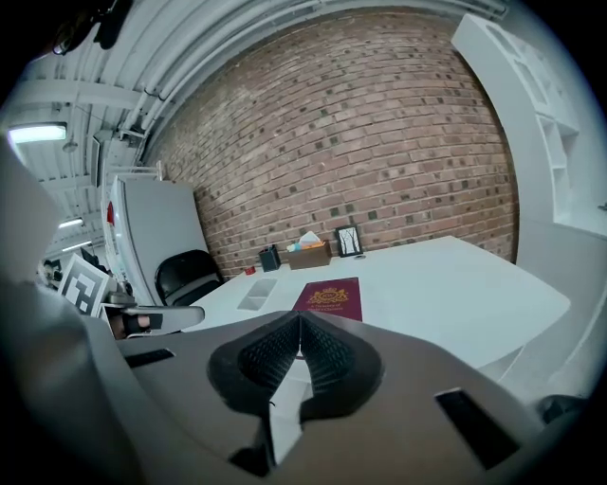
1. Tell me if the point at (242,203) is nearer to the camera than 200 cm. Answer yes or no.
yes
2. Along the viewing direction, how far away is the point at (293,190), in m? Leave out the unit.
0.744
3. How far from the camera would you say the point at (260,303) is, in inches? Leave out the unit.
14.4
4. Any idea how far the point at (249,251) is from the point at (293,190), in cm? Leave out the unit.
49.6
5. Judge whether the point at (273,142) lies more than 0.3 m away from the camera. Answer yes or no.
yes
